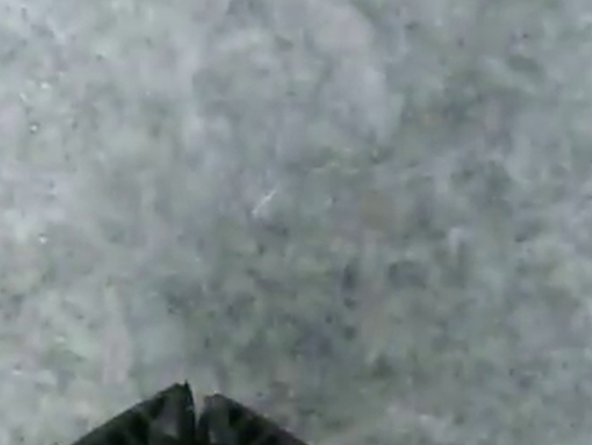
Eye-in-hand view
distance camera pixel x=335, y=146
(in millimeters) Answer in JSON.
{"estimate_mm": 143}
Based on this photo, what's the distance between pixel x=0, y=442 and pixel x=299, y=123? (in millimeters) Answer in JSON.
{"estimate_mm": 75}
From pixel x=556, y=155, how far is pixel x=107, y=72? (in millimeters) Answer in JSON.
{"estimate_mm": 80}
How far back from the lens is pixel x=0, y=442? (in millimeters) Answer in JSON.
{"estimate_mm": 135}
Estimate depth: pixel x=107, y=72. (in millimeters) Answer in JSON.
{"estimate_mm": 144}
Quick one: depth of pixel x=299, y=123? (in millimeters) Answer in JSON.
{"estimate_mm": 143}
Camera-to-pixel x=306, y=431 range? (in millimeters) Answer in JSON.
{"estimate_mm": 137}
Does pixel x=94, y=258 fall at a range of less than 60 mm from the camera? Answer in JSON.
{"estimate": false}
